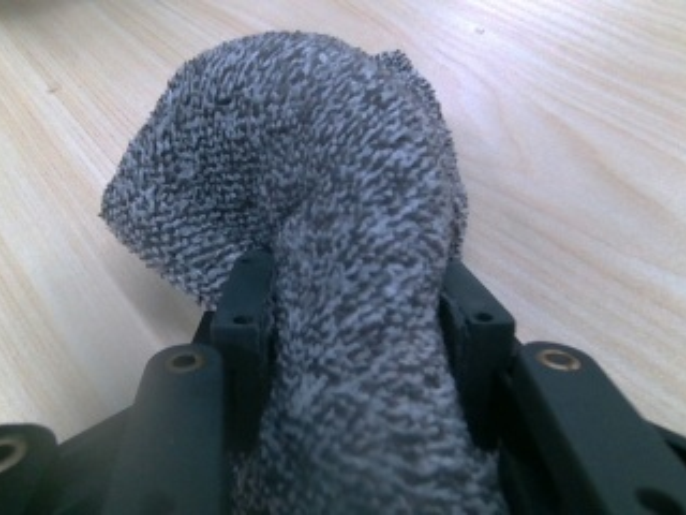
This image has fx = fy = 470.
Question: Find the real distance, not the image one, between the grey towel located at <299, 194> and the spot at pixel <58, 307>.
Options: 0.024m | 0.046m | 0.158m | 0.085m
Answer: 0.085m

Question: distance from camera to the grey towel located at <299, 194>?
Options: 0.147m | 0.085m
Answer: 0.085m

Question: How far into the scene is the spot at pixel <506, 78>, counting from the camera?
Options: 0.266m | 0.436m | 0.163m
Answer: 0.163m

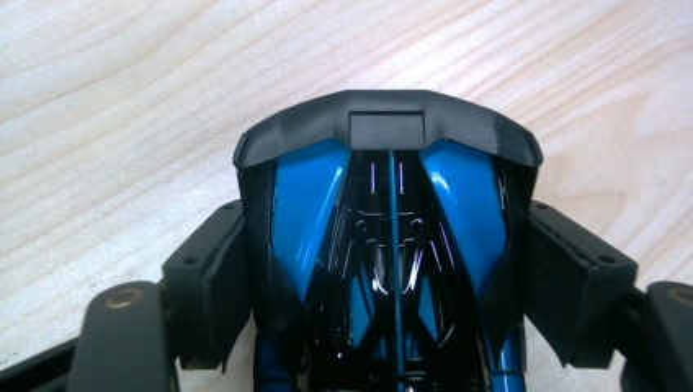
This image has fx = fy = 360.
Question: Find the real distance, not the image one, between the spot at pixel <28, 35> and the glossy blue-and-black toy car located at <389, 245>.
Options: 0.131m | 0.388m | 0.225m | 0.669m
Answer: 0.131m

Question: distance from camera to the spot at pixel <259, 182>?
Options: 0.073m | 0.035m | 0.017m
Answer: 0.073m

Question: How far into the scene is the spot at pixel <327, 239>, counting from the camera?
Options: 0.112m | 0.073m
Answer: 0.073m

